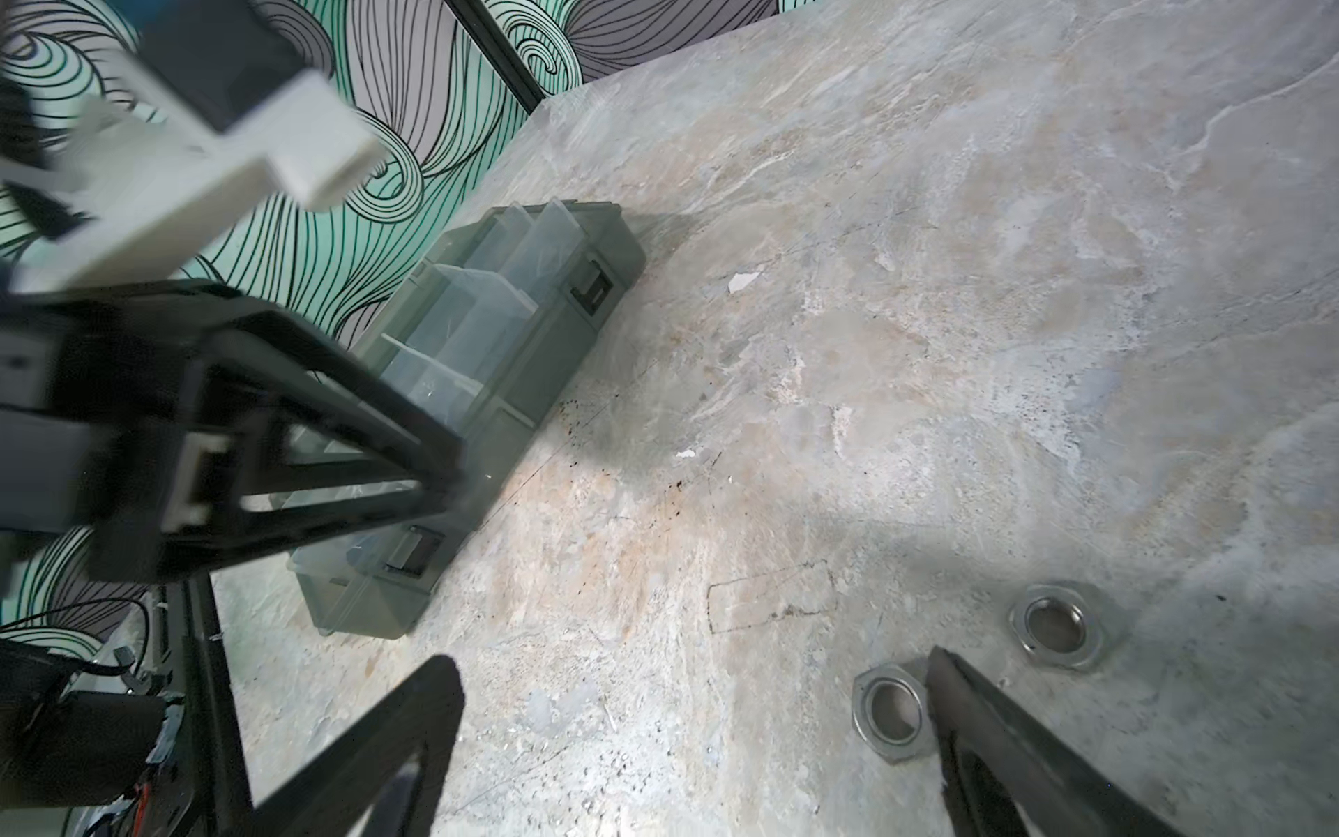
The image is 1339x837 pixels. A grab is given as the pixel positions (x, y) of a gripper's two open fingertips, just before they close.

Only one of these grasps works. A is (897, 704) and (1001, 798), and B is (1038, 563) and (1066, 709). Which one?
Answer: B

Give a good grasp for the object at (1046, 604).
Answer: [[978, 592], [1145, 674]]

